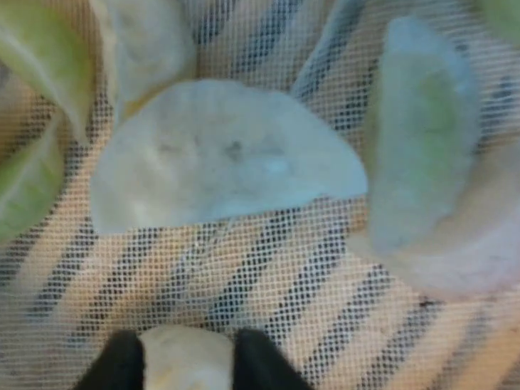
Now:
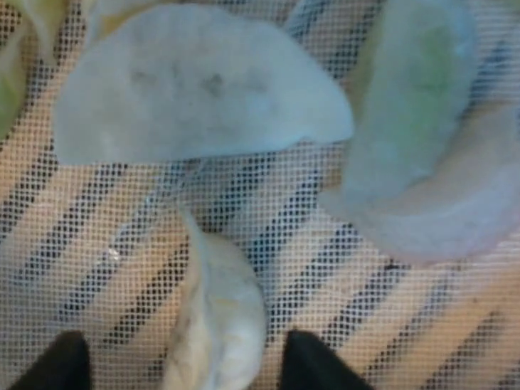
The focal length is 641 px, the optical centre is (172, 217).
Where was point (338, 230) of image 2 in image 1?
[370, 272]
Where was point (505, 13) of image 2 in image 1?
[503, 53]
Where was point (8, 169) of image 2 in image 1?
[54, 241]
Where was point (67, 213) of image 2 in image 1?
[110, 277]
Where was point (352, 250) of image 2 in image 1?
[385, 290]
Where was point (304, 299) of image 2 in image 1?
[345, 342]
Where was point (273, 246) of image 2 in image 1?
[308, 293]
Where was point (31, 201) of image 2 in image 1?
[77, 268]
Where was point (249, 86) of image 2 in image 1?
[266, 148]
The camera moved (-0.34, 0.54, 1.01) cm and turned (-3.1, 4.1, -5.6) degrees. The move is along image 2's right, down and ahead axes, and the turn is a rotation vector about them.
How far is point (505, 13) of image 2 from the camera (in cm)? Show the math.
Same point in image 1: (503, 53)
Lens distortion: small
With the camera's turn undone = (503, 53) rotated by (3.1, -4.1, 5.6) degrees = (467, 52)
Parallax in y = 52 − 13 = 39 px
Pixels from centre = 52 − 217 = -165 px
Depth = (focal length × move down − pixels from centre × move ahead) ÷ parallax = (641 × 0.54 − (-165) × 1.01) ÷ 39 = (346.14 − (-166.65)) ÷ 39 = 512.79 ÷ 39 = 13.1 cm
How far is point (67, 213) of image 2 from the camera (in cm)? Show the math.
Same point in image 1: (110, 277)
Lens distortion: small
With the camera's turn undone = (110, 277) rotated by (3.1, -4.1, 5.6) degrees = (60, 234)
Parallax in y = 234 − 213 = 21 px
Pixels from centre = 234 − 217 = 17 px
Depth = (focal length × move down − pixels from centre × move ahead) ÷ parallax = (641 × 0.54 − 17 × 1.01) ÷ 21 = (346.14 − 17.17) ÷ 21 = 328.97 ÷ 21 = 15.7 cm
